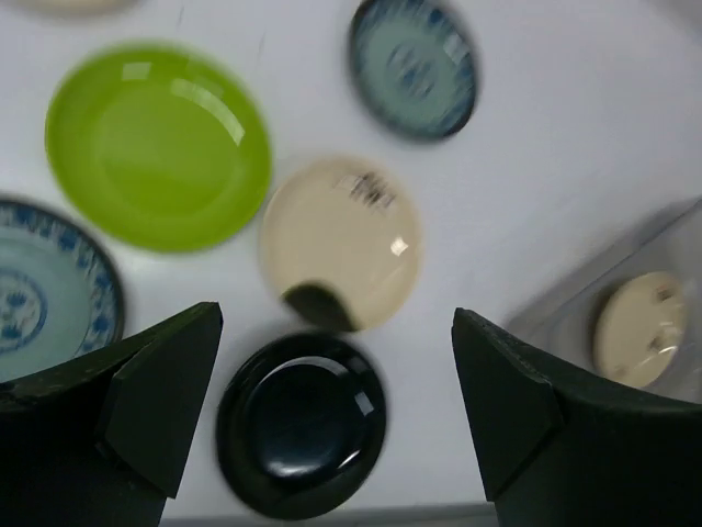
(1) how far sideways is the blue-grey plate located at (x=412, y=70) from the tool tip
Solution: Right by 6.4cm
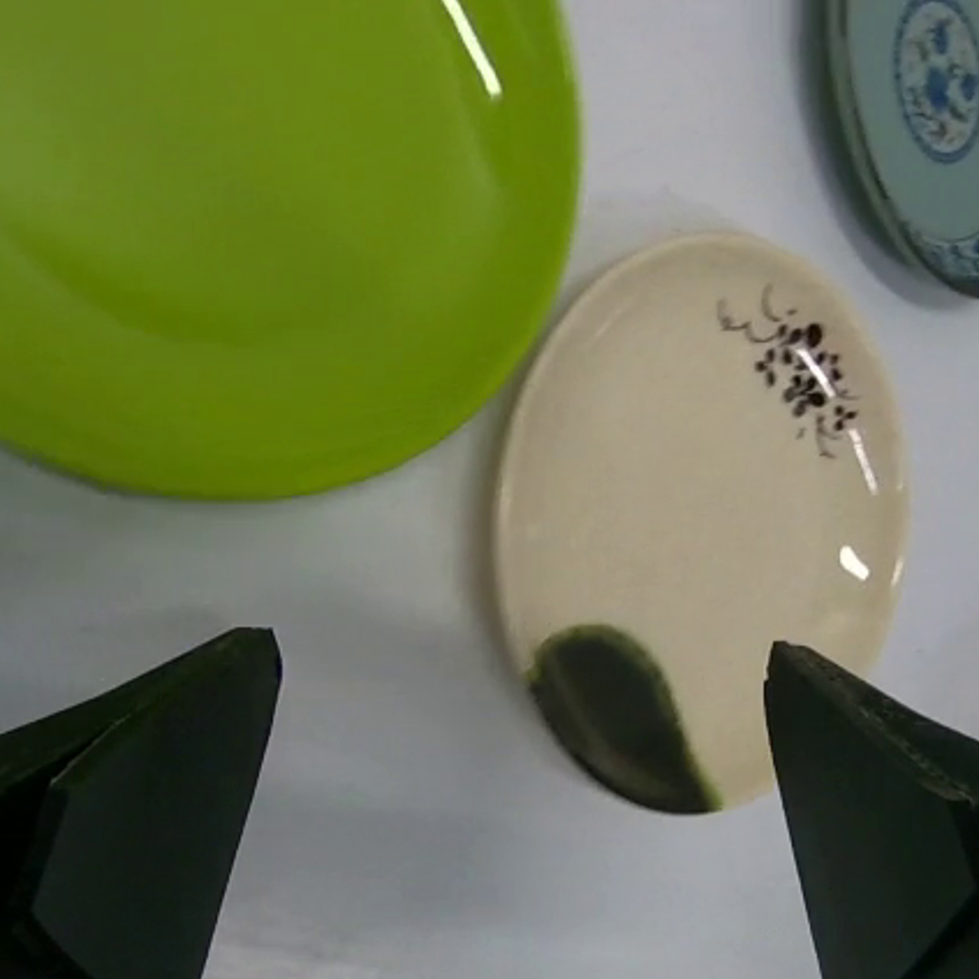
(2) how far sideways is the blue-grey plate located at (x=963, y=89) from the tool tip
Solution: Right by 14.7cm
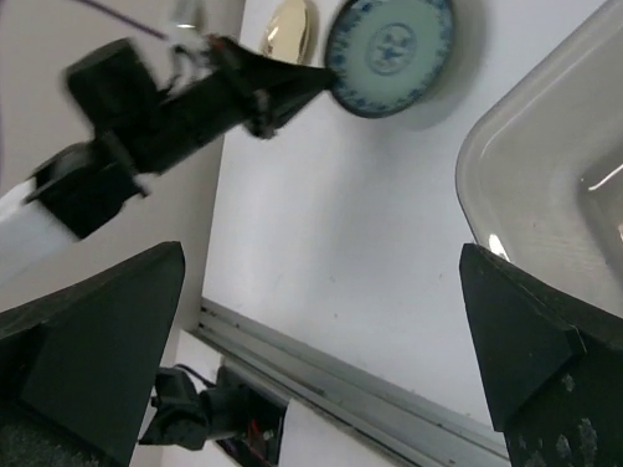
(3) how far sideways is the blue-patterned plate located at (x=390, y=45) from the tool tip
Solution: Right by 5.4cm
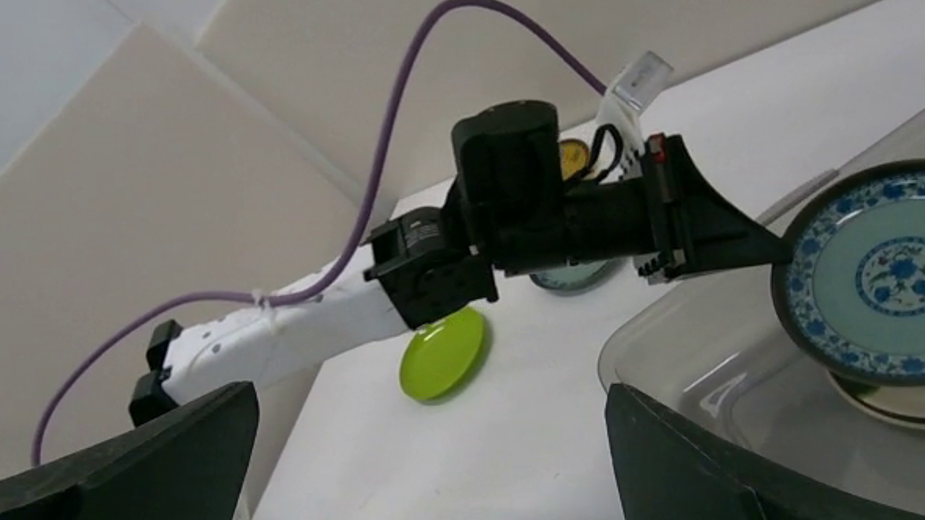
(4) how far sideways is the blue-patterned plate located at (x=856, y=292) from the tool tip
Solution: Right by 28.1cm
